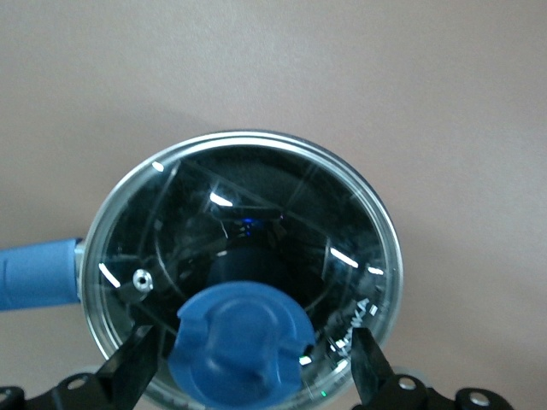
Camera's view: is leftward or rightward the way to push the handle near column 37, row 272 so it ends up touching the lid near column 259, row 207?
rightward
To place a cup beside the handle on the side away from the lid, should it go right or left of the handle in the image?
left
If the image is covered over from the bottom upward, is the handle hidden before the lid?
yes
